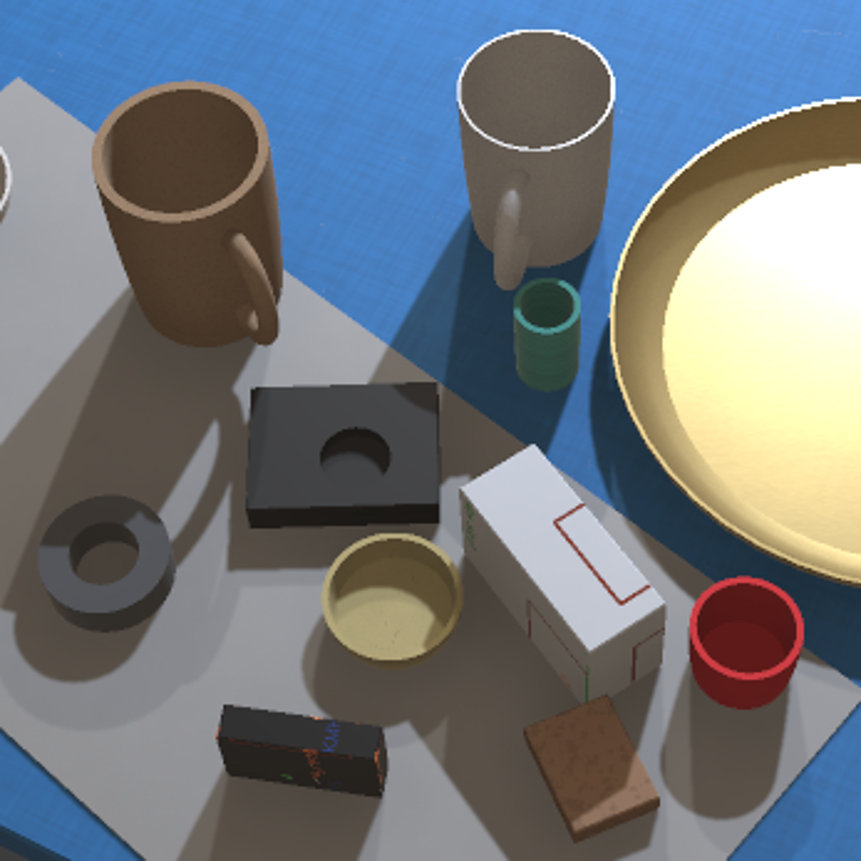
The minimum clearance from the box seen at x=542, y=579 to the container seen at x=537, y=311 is 0.064 m.
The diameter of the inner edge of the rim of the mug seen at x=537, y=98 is 0.070 m.
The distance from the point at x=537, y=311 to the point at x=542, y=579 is 0.160 m.
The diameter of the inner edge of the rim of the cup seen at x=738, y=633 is 0.042 m.
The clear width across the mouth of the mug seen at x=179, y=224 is 0.071 m.
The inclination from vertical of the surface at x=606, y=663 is 0 degrees.
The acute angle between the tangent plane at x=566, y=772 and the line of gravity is 90 degrees.
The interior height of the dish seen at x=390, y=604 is 0.014 m.
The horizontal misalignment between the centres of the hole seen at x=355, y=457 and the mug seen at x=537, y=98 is 0.173 m.
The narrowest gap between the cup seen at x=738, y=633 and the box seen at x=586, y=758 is 0.038 m.
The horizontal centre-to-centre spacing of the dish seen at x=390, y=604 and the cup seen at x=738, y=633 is 0.153 m.
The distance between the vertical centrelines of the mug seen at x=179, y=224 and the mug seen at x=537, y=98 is 0.167 m.
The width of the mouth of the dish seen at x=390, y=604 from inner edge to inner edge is 0.056 m.
